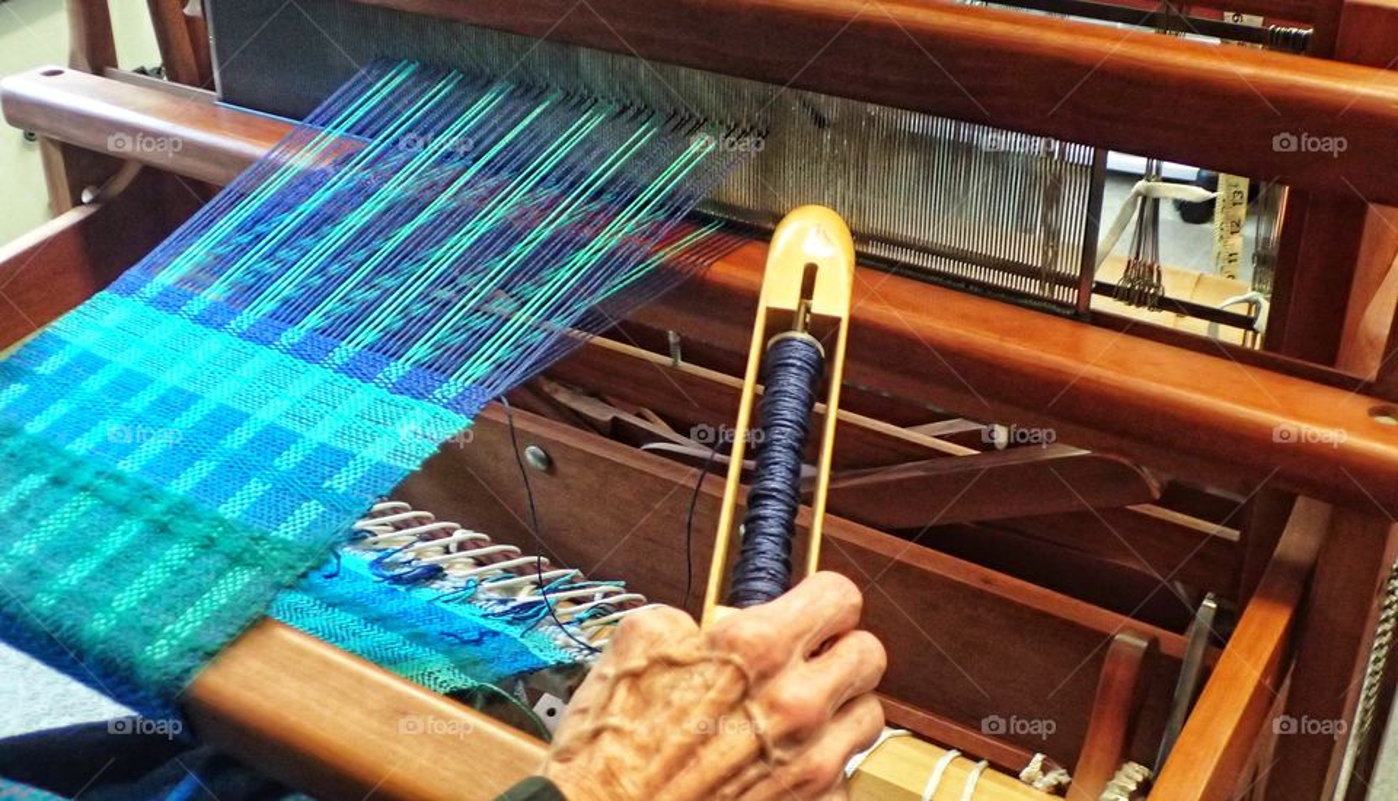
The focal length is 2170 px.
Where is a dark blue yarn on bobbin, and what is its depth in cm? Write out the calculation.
Position in the image: (776, 469)
Edges: (753, 603), (800, 335)
Span in pixels = √((800 - 753)² + (603 - 335)²) = 272 px
Real span ≈ 11.0 cm
Depth = focal length × real span / span in pixels = 2170 × 11.0 / 272 = 87.8 cm
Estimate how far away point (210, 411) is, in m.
1.009
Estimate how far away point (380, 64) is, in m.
1.195
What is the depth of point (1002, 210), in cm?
106.2
